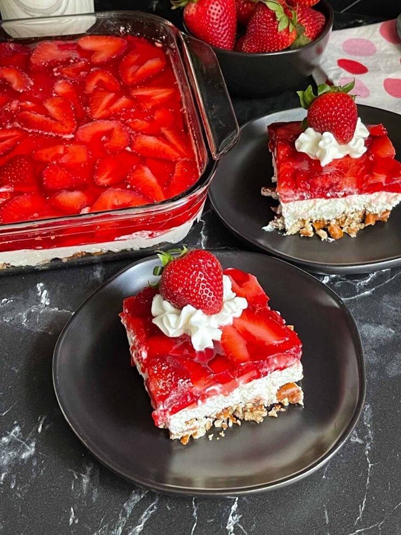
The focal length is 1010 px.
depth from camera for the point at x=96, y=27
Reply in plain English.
The camera sees the point at x=96, y=27 at a depth of 28 inches.
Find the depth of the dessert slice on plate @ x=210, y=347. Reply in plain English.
From the lens, the dessert slice on plate @ x=210, y=347 is about 21 inches away.
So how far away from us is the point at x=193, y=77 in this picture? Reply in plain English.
The z-distance from the camera to the point at x=193, y=77 is 25 inches.
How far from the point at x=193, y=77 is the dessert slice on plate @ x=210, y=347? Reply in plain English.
The distance of the dessert slice on plate @ x=210, y=347 from the point at x=193, y=77 is about 8 inches.
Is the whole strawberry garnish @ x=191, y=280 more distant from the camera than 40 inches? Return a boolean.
false
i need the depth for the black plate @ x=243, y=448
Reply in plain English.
The image puts the black plate @ x=243, y=448 at a depth of 21 inches.
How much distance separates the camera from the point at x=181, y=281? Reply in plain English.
The distance between the lens and the point at x=181, y=281 is 20 inches.
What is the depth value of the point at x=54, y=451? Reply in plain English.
Measured from the camera, the point at x=54, y=451 is 21 inches away.
